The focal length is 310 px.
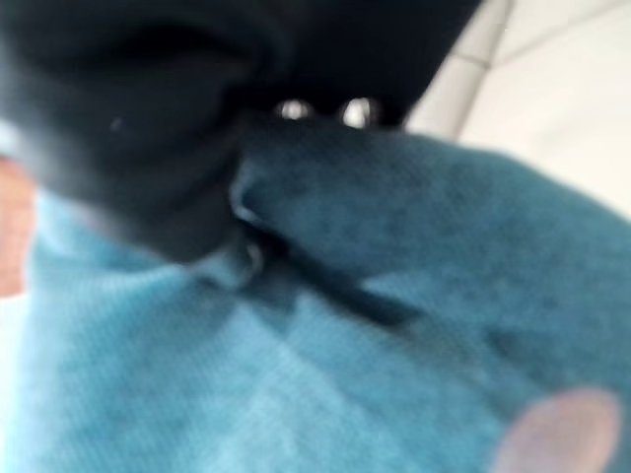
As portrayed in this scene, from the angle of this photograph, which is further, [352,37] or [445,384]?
[445,384]

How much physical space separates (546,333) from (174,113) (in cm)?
10.3

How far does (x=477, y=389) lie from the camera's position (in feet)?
0.28

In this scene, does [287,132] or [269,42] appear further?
[287,132]

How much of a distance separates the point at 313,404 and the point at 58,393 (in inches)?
2.60

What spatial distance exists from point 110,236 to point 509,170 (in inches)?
3.94

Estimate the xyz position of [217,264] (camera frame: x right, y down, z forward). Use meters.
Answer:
(-0.021, 0.003, 0.081)

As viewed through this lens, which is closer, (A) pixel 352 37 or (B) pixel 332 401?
(A) pixel 352 37

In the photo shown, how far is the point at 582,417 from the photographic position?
8.2 cm

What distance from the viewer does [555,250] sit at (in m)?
0.09

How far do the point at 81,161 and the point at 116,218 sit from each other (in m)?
0.01

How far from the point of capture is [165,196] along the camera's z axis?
0.199ft

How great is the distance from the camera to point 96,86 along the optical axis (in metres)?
0.04

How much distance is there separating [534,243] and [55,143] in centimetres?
10.9

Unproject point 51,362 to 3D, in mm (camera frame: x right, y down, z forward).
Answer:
(-65, 29, 85)

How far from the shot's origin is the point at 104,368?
85 millimetres

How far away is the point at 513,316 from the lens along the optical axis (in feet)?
0.29

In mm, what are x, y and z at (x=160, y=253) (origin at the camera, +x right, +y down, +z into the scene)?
(-32, 1, 73)

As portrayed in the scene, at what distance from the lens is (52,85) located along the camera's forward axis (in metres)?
0.04

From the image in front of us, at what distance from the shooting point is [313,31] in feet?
0.19
